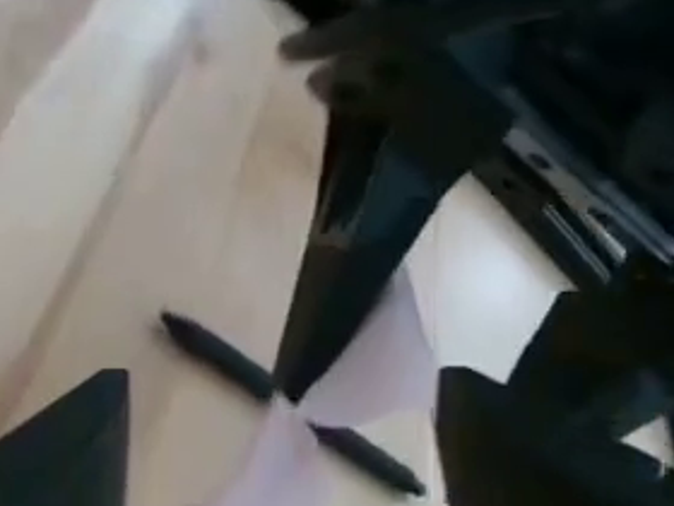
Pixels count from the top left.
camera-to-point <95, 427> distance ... 8.0 cm
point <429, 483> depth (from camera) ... 35.4 cm
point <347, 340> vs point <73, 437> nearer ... point <73, 437>
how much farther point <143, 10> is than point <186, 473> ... 9.9 cm
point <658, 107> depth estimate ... 16.7 cm
